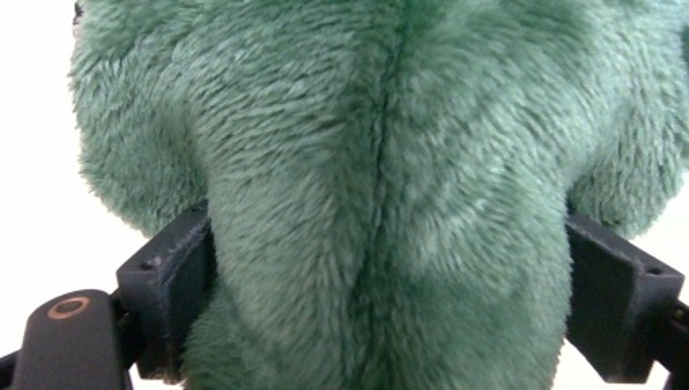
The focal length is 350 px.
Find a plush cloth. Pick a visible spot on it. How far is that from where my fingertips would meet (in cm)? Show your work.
Where the fingertips would meet: pixel (374, 218), depth ~ 11.4 cm
Plush cloth: pixel (389, 132), depth ~ 7.2 cm
Ahead = object depth - fingertip depth = 7.2 - 11.4 = -4.2 cm
Right of the fingertips ~ -0.1 cm
Down from the fingertips ~ -2.0 cm
Total distance = sqrt(ahead**2 + right**2 + down**2) = sqrt((-4.2)**2 + (-0.1)**2 + (-2.0)**2) = 4.7 cm
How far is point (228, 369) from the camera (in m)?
0.07
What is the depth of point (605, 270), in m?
0.07
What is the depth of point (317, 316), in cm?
7.2
